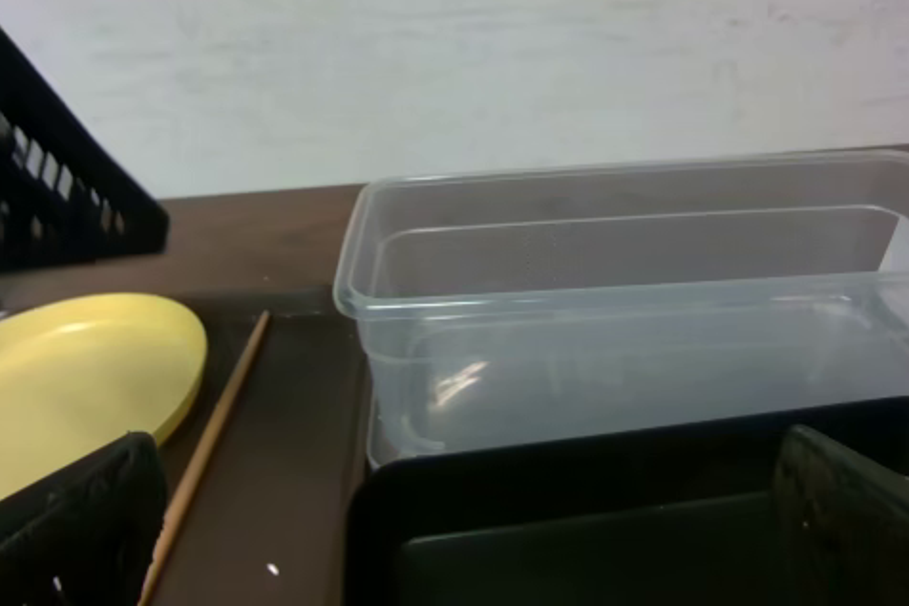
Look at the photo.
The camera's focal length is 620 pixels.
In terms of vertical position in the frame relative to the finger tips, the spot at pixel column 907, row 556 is further down.
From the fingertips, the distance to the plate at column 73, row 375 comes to 14.5 in.
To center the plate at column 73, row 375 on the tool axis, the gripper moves 9.3 in left and 5.9 in down.
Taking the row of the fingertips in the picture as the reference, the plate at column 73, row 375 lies above it.
